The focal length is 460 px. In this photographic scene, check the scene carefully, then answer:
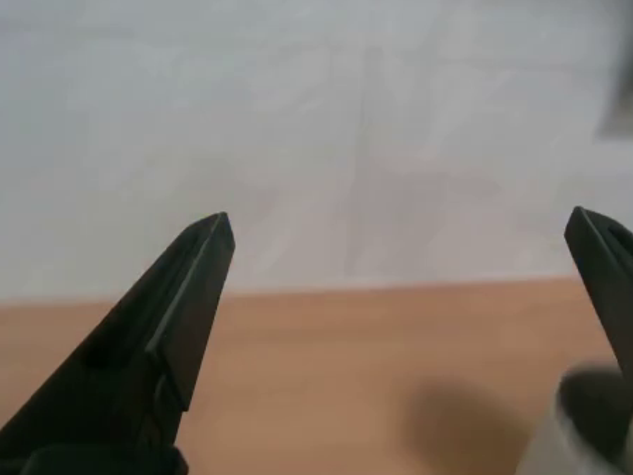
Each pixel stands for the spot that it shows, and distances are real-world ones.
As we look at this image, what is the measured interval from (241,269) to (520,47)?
58.3 cm

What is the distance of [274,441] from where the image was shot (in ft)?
1.759

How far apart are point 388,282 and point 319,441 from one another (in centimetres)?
38.0

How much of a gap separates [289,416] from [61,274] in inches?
18.37

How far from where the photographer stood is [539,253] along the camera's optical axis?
90.5 cm

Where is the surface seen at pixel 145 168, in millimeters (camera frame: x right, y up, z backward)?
(-250, 102, -715)

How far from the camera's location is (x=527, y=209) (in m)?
0.852

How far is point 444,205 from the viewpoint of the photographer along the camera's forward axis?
0.821 metres

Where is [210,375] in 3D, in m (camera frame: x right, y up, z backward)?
(-0.137, -0.182, -0.620)

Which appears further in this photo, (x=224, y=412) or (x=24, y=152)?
(x=24, y=152)

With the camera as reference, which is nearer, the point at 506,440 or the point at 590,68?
the point at 506,440

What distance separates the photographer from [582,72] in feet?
2.362

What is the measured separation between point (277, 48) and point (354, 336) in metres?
0.433

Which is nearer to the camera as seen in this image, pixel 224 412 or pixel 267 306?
pixel 224 412

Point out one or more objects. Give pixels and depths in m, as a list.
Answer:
- holder (581, 432): 0.351 m

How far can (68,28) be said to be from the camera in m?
0.610

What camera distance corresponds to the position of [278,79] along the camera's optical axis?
670 mm

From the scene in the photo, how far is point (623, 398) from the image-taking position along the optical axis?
0.366 m
